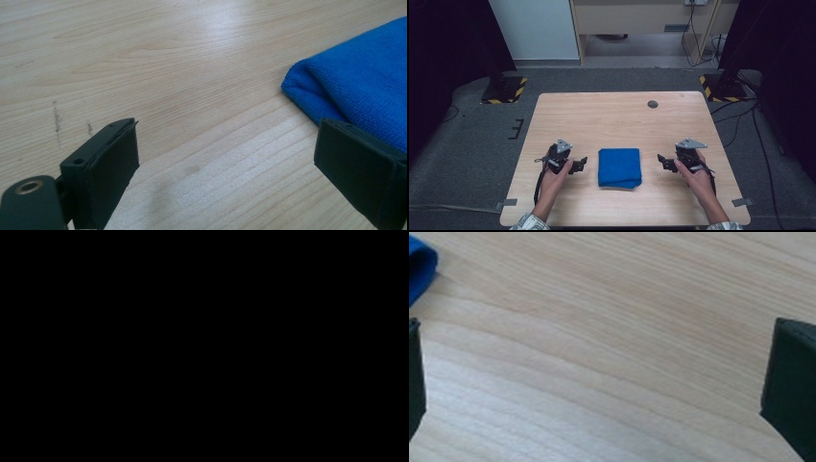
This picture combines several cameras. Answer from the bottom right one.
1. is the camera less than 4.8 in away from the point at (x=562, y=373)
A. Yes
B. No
B
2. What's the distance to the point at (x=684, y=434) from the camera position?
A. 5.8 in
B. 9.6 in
A
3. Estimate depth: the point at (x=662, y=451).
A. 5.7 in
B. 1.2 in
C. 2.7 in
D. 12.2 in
A
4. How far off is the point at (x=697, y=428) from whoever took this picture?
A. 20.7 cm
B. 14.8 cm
B
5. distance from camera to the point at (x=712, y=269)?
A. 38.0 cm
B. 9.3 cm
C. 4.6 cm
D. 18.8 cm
D
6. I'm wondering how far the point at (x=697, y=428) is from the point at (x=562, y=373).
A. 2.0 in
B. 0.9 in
A
